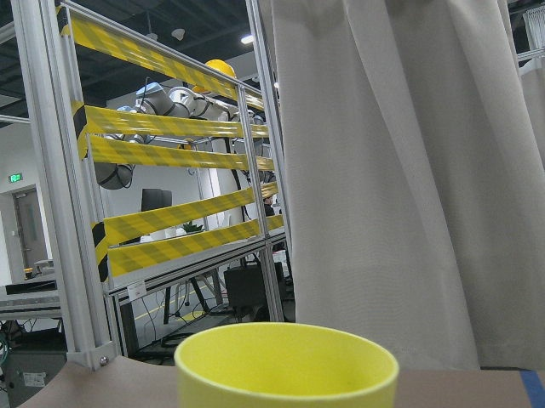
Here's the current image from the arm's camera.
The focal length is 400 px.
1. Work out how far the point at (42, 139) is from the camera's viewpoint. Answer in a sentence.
I'd say 39.5 cm.
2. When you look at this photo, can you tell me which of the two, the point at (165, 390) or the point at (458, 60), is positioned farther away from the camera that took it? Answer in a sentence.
The point at (458, 60), it's more distant.
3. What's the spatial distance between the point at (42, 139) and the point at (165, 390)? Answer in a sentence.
They're about 27.1 cm apart.
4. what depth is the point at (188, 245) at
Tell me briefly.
166.6 cm, roughly.
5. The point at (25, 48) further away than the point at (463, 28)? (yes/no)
No
